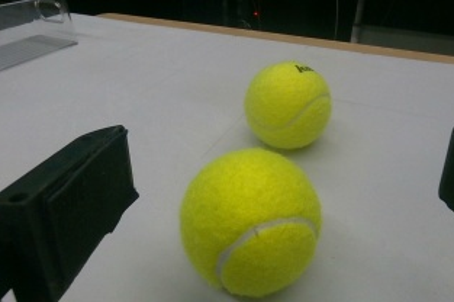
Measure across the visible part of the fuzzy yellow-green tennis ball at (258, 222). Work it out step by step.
Real span ~ 6.0 cm
Edge pixels: (180, 222), (319, 222)
Span in pixels = 319 - 180 = 139 px
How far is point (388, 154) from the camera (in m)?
0.25
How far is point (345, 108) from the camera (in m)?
0.31
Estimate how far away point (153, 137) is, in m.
0.27
